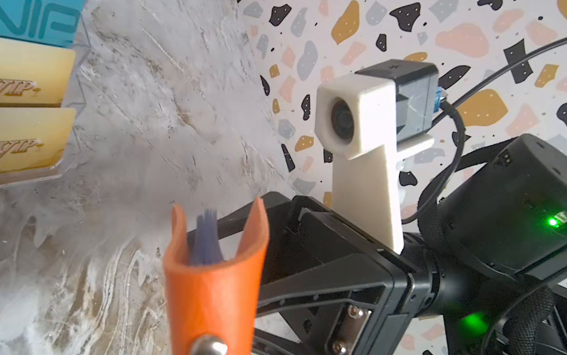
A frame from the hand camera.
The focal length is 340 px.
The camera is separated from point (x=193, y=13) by 20.1 inches.
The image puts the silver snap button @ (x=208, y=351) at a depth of 2.3 inches.
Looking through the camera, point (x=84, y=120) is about 10.9 inches away.
